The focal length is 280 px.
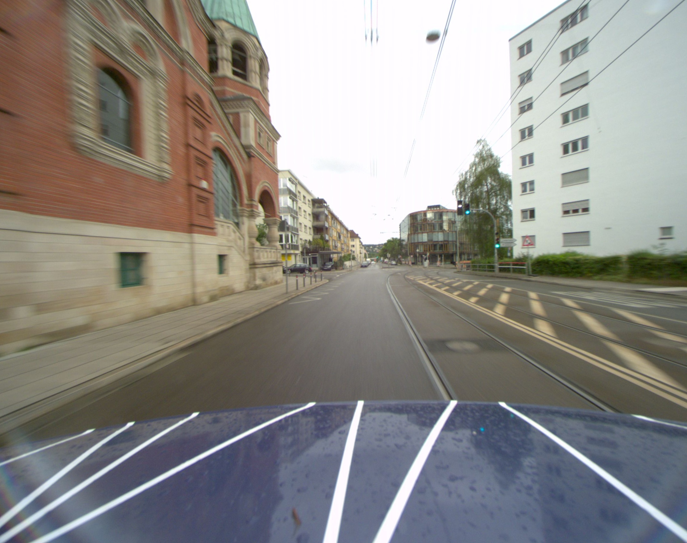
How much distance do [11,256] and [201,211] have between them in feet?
20.0

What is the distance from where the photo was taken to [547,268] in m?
18.9

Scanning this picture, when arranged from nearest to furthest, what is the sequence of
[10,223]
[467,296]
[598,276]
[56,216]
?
[10,223] → [56,216] → [467,296] → [598,276]

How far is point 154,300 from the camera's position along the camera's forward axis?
28.8ft

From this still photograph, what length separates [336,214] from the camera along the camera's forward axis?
6933 centimetres

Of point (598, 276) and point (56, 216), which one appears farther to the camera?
point (598, 276)

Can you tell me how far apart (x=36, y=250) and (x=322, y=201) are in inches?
2210

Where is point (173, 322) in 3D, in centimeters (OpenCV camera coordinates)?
(-492, 147, 847)

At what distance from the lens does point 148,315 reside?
8.58 meters

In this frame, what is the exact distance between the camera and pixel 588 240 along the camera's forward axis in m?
22.7

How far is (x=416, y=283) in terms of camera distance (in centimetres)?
1892

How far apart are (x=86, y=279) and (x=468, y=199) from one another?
39.0 metres

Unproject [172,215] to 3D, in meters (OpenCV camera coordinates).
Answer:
(-5.68, -1.89, 9.59)

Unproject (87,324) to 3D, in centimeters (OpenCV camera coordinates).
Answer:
(-590, 121, 687)

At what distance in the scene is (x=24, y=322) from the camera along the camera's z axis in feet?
18.6

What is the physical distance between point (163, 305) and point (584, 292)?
17.5 meters

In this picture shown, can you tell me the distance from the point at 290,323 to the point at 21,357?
512cm

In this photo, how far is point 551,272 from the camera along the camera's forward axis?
18629 mm

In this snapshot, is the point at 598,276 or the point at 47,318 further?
the point at 598,276

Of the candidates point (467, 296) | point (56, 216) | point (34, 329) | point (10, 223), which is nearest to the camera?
point (10, 223)

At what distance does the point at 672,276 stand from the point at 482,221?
24058mm

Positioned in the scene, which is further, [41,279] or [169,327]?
[169,327]

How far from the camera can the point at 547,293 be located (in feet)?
39.6
